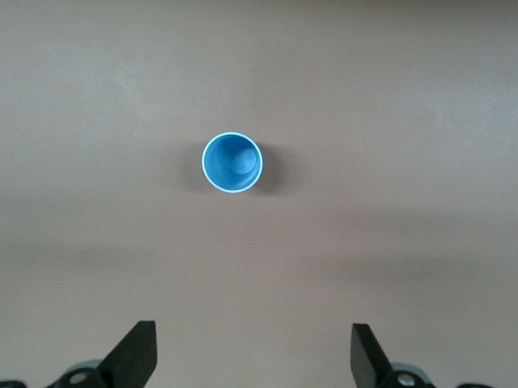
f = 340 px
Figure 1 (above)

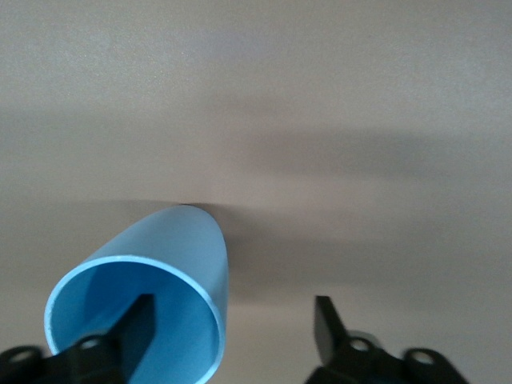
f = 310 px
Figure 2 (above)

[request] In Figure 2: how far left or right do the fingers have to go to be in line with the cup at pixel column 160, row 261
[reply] 29 mm to the left.
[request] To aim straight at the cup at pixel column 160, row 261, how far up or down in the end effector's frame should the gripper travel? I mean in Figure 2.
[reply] 36 mm up.
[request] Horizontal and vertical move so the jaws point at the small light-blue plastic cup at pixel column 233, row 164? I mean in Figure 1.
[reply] 59 mm to the left, then 88 mm up.
